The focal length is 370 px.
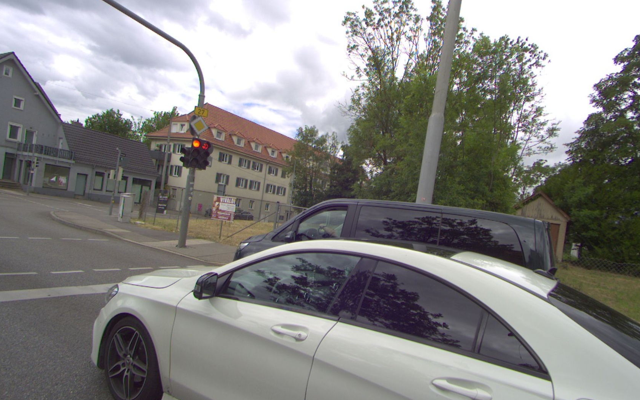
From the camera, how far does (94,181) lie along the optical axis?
39.3 metres

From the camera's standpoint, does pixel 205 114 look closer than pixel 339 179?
Yes

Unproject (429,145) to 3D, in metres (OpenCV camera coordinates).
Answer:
(2.79, -1.34, 9.54)

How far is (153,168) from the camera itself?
45.6m

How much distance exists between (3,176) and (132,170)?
10933 mm

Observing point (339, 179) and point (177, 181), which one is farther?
point (177, 181)

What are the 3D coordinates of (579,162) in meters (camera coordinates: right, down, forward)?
(15.78, -2.17, 22.39)

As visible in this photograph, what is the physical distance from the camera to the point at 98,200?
1568 inches

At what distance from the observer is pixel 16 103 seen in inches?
1462

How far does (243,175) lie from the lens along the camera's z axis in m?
56.8

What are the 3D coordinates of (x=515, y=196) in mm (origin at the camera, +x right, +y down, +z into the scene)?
(7386, -110, 13925)

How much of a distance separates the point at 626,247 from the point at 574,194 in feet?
11.7

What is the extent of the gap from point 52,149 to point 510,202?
39288mm

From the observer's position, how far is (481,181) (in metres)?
11.3

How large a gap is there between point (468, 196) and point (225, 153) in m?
46.5

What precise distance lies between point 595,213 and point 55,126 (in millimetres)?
47046

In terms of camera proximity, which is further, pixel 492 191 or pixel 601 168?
pixel 601 168

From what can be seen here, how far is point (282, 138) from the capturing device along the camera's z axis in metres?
69.9

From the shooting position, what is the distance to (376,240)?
2077 millimetres

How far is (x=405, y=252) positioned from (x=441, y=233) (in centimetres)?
250

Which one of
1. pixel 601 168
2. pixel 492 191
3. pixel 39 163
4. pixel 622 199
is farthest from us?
pixel 39 163

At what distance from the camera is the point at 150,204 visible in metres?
17.7

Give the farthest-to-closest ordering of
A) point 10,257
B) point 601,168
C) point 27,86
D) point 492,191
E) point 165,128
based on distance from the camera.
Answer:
point 165,128 → point 27,86 → point 601,168 → point 492,191 → point 10,257
